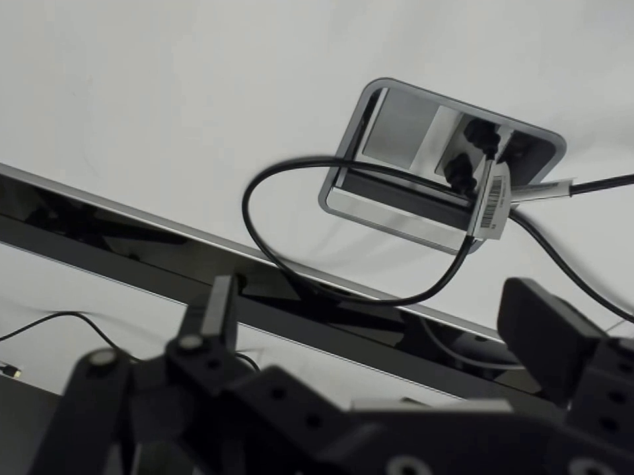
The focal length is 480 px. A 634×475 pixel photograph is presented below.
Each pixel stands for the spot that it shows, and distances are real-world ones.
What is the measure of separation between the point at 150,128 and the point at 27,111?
0.443 ft

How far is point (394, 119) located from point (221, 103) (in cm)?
15.0

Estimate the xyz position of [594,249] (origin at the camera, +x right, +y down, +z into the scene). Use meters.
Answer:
(0.249, 0.011, 0.461)

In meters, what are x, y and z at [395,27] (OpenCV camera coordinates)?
(0.054, -0.148, 0.346)

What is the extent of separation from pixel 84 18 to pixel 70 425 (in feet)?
1.294

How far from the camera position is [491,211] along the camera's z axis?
0.382 metres

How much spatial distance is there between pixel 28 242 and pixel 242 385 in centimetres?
67.6

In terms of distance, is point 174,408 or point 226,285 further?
point 226,285

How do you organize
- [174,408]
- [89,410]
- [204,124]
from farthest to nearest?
[204,124] → [174,408] → [89,410]

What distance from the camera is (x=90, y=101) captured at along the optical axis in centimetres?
44.5

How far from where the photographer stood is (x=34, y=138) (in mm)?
496

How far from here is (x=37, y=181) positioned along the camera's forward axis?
0.544 meters

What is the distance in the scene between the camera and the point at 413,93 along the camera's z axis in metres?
0.380

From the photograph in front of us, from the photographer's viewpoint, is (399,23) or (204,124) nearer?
(399,23)

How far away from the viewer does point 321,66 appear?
0.379 meters

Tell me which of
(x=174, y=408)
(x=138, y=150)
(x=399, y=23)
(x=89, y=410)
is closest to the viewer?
(x=89, y=410)

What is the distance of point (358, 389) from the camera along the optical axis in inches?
30.60

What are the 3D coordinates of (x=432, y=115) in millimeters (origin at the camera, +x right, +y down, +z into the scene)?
(91, -97, 394)

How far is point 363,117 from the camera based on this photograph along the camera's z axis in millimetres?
404

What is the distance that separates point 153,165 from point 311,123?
18.2 centimetres

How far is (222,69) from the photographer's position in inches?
15.56

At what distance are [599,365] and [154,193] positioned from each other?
19.08 inches
